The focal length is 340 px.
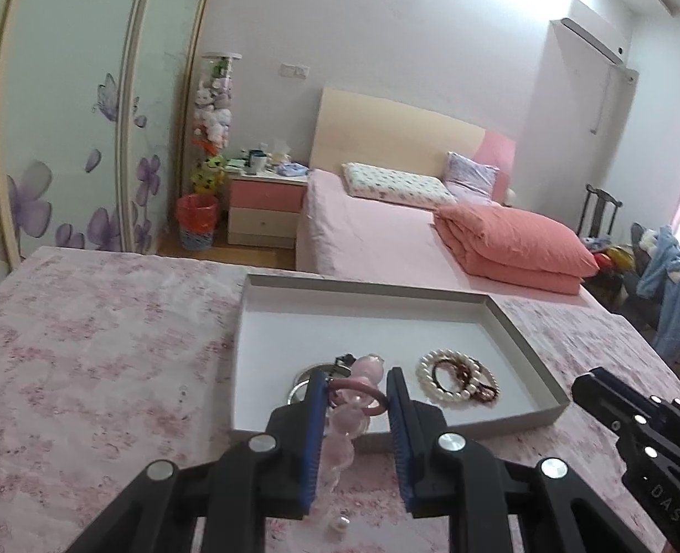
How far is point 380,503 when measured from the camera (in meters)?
0.205

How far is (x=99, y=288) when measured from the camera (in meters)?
0.348

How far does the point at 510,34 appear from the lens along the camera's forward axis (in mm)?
1815

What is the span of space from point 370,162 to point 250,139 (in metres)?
0.811

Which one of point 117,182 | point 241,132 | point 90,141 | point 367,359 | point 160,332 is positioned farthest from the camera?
point 241,132

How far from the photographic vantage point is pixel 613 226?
7.412 ft

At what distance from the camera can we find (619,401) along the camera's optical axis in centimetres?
11.7

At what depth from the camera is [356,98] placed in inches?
77.66

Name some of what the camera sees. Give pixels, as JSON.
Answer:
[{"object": "pink bead bracelet", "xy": [345, 428]}]

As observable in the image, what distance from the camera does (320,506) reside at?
0.642ft

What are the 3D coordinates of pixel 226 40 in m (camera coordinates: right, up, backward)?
(-0.737, 1.512, -1.701)

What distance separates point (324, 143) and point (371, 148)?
311mm

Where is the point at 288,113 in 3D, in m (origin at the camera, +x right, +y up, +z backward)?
(-0.340, 1.056, -2.018)

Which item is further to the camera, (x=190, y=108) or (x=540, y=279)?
(x=190, y=108)

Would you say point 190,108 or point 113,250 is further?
point 190,108

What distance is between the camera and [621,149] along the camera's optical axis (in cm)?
217.1

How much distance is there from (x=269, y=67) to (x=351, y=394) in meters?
2.257

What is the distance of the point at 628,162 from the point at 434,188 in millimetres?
2037
